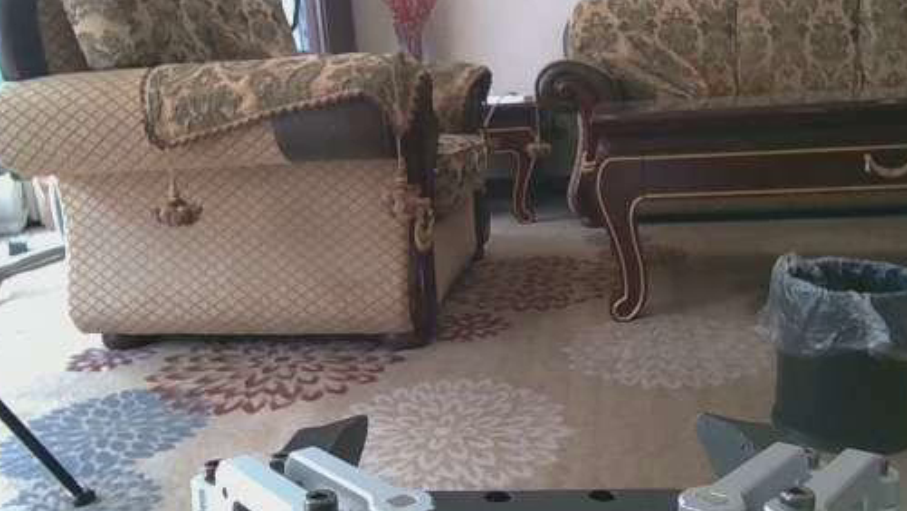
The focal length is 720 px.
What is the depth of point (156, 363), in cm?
168.4
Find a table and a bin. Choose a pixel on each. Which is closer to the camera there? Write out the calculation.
Table: pixel (821, 147), depth: about 161.2 cm
Bin: pixel (848, 350), depth: about 106.2 cm
Compare the depths: 106.2 < 161.2
Closer: bin
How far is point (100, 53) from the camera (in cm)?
155.6
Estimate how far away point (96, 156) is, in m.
1.519
